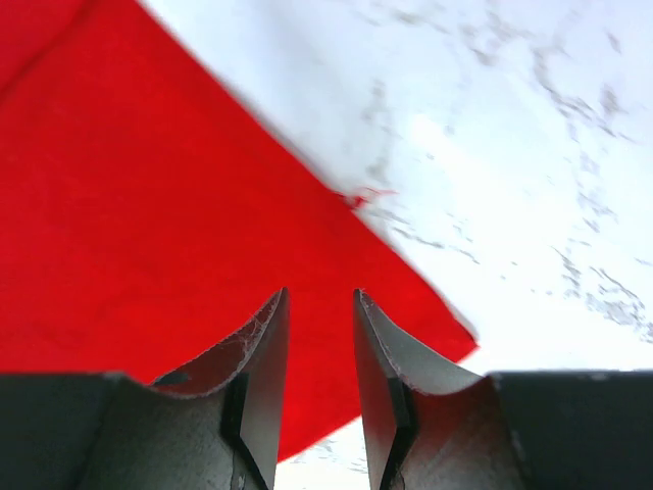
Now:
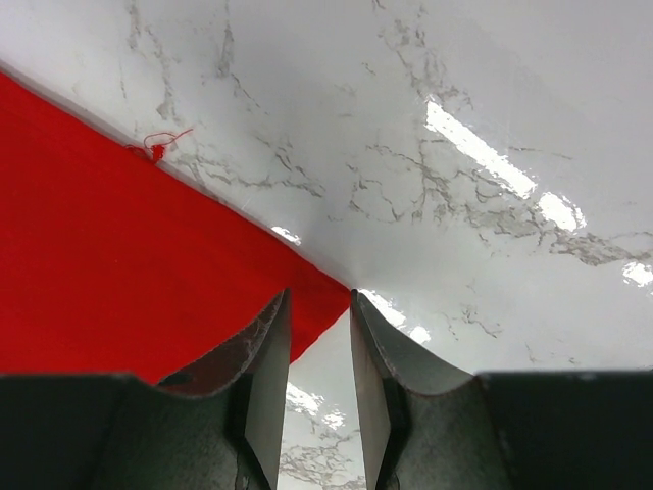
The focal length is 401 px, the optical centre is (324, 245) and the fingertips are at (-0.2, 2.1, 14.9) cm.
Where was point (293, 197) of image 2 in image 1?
[456, 259]
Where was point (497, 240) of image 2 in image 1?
[606, 323]
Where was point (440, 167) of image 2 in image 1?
[576, 261]
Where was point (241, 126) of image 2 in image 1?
[435, 198]
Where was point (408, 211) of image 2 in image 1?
[543, 288]
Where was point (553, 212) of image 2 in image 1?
[649, 311]
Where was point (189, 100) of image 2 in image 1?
[399, 169]
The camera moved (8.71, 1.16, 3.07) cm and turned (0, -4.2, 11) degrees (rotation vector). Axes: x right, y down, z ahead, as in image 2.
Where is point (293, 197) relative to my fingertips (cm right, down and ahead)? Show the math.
In image 1: (456, 259)
Lens distortion: small
Corrected for the turn = (456, 259) rotated by (0, 4.2, -11) degrees = (490, 230)
Parallax in x = 490 − 293 = 197 px
Pixels from centre = 490 − 324 = 166 px
Depth = (focal length × move right − pixels from centre × move ahead) / parallax = (401 × 8.71 − 166 × 3.07) / 197 = (3492.71 − 509.62) / 197 = 2983.09 / 197 = 15.1 cm
Right of the camera = (x − centre x) × depth / focal length = (293 − 324) × 15.1 / 401 = -1.2 cm
Down from the camera = (y − centre y) × depth / focal length = (197 − 245) × 15.1 / 401 = -1.8 cm
Offset = (right, down, depth) − fingertips = (-1.2, -1.8, 15.1) − (-0.2, 2.1, 14.9) = (-1.0, -3.9, 0.2) cm
Between the fingers? no
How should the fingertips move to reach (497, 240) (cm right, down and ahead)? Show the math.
In image 1: (606, 323)
Lens distortion: small
Corrected for the turn = (606, 323) rotated by (0, 4.2, -11) degrees = (663, 266)
Parallax in x = 663 − 497 = 166 px
Pixels from centre = 663 − 324 = 339 px
Depth = (focal length × move right − pixels from centre × move ahead) / parallax = (401 × 8.71 − 339 × 3.07) / 166 = (3492.71 − 1040.73) / 166 = 2451.98 / 166 = 14.8 cm
Right of the camera = (x − centre x) × depth / focal length = (497 − 324) × 14.8 / 401 = 6.4 cm
Down from the camera = (y − centre y) × depth / focal length = (240 − 245) × 14.8 / 401 = -0.2 cm
Offset = (right, down, depth) − fingertips = (6.4, -0.2, 14.8) − (-0.2, 2.1, 14.9) = (6.6, -2.3, -0.1) cm
Between the fingers? no
